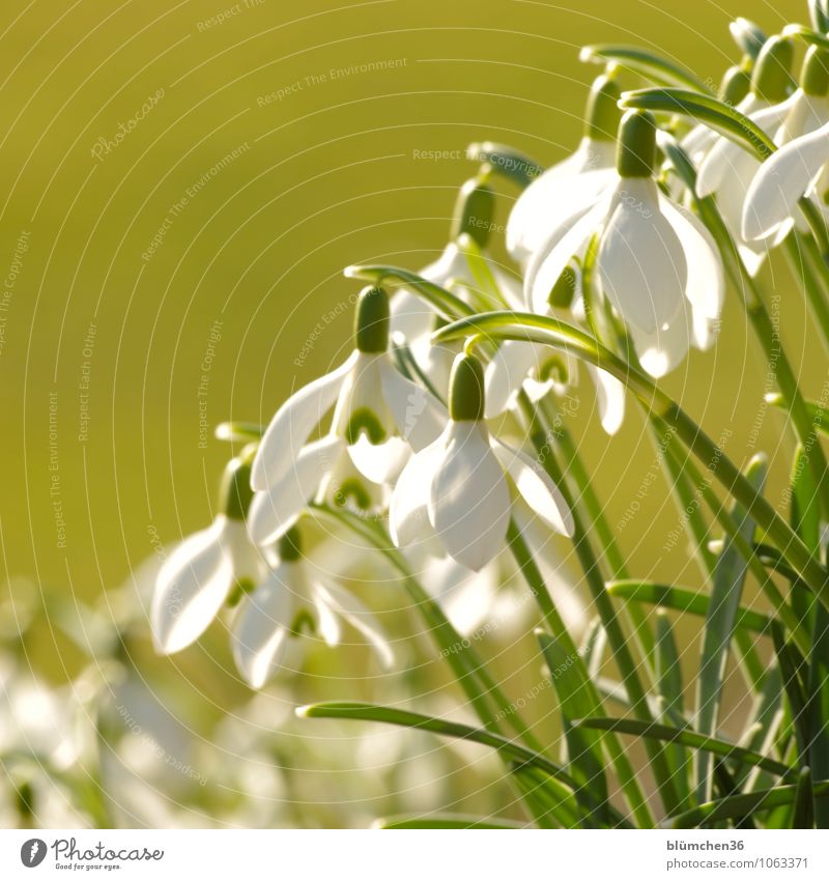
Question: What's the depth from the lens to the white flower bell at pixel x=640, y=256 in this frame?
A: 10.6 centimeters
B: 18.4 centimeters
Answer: B

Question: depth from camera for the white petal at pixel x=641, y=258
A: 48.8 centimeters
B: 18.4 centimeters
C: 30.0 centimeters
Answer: B

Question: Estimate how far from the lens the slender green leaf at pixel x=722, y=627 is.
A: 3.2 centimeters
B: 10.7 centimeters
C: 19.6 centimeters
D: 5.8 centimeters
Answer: C

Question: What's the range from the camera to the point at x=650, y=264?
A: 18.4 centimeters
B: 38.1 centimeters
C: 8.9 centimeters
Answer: A

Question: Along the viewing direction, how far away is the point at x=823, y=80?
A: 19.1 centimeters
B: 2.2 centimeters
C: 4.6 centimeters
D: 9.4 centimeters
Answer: A

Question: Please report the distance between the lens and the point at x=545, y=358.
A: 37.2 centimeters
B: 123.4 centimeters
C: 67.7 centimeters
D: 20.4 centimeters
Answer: D

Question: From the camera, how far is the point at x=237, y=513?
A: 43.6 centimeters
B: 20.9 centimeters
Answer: B

